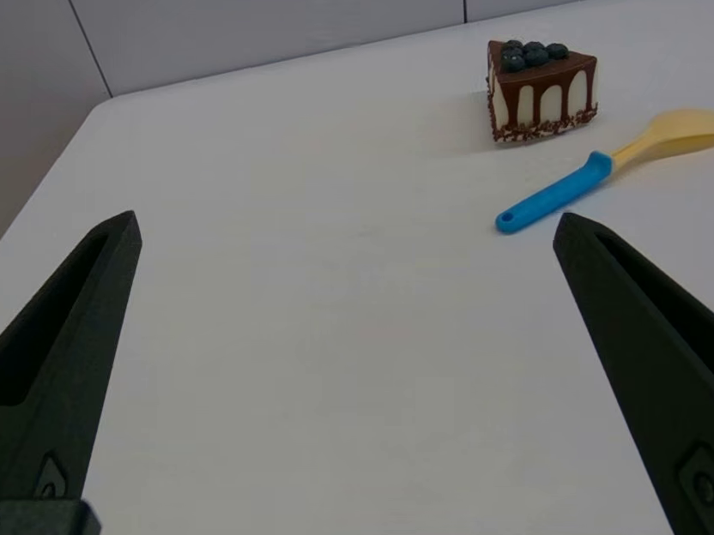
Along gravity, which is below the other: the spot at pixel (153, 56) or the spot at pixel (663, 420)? spot at pixel (153, 56)
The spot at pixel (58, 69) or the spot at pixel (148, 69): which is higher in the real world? spot at pixel (58, 69)
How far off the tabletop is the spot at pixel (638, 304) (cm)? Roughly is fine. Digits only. 13
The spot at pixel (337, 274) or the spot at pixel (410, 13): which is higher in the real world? spot at pixel (410, 13)
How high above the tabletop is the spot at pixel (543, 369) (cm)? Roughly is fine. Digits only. 0
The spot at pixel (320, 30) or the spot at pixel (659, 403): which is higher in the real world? spot at pixel (659, 403)
